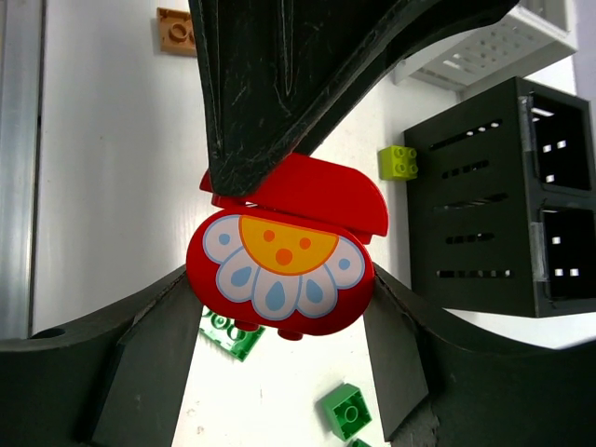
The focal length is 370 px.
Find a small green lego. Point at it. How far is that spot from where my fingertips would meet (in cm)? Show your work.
Where the fingertips would meet: pixel (282, 269), depth ~ 14.9 cm
Small green lego: pixel (396, 158), depth ~ 36.8 cm
Forward = object depth - fingertip depth = 36.8 - 14.9 = 21.9 cm
Right of the fingertips ~ 10.5 cm
Down from the fingertips ~ -8.7 cm
Straight-line distance = sqrt(forward**2 + right**2 + down**2) = sqrt(21.9**2 + 10.5**2 + (-8.7)**2) = 25.8 cm
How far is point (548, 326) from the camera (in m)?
0.48
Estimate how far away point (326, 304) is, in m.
0.12
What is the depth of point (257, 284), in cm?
12.1
